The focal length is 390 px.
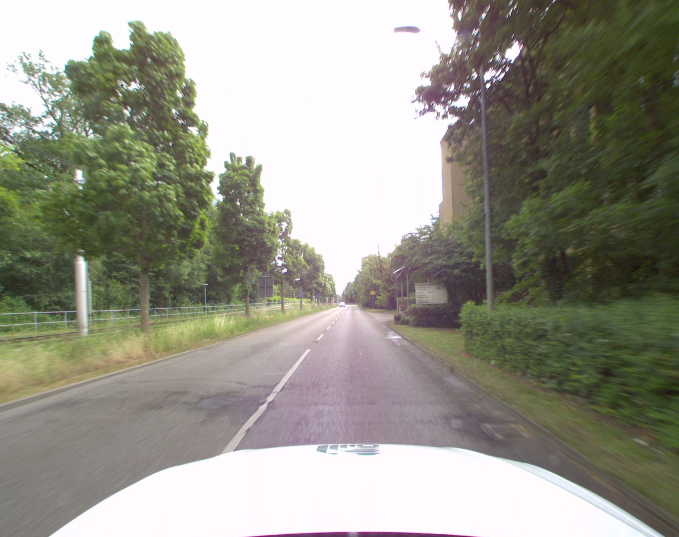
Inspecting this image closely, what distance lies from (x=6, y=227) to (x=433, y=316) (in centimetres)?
2817

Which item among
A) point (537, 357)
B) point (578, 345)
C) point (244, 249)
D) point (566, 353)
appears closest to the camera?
point (578, 345)

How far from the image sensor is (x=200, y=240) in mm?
14616

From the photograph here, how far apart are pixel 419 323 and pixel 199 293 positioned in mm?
40522

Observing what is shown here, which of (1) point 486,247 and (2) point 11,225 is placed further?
(2) point 11,225

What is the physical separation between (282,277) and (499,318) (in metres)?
30.3

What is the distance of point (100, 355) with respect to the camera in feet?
30.9

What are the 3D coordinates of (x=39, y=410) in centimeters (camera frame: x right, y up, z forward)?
(-445, -209, 562)

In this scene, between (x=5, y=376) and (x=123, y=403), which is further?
(x=5, y=376)

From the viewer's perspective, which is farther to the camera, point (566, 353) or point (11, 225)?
point (11, 225)

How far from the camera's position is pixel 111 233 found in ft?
37.8

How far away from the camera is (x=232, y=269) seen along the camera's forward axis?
81.6 feet

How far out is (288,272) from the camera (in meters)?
37.5

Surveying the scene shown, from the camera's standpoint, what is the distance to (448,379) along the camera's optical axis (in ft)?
23.8

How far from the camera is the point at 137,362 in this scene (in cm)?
1001

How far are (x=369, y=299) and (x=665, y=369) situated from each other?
67.7 m

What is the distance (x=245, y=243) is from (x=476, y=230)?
663 inches

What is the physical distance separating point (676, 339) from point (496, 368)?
4.52 m

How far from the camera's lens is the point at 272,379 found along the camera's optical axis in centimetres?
771

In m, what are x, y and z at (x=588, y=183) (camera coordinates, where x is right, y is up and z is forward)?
(3.90, 1.30, 6.12)

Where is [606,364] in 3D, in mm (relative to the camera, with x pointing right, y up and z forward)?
(3335, -1184, 4699)

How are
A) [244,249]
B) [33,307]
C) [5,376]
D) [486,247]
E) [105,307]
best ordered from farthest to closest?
[105,307]
[33,307]
[244,249]
[486,247]
[5,376]

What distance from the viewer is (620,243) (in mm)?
6179
